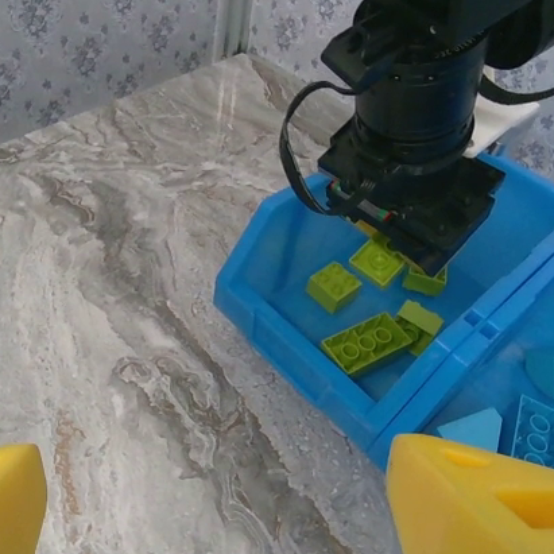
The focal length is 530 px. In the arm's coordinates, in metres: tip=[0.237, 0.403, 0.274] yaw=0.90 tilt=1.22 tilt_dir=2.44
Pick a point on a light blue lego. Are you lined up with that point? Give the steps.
Light blue lego: at (538, 438)
Spot straight below the gripper: below the image
Error right in the image ≈ 0.237 m
Error up in the image ≈ 0.120 m
Image right, in the arm's axes = (cos(yaw), sin(yaw)) = (cos(0.90), sin(0.90)) = (0.622, 0.783)
Image up, in the arm's axes = (-sin(yaw), cos(yaw)) = (-0.783, 0.622)
Move = error right × image right + error up × image up = 0.237 × (0.622, 0.783) + 0.120 × (-0.783, 0.622) = (0.053, 0.260) m
Target = tip + move = (0.237, 0.403) + (0.053, 0.260) = (0.290, 0.663) m
Distance to move = √(0.053² + 0.260²) = 0.265 m
Lined up (within 0.02 m)? 0.265 ≥ 0.02, so no
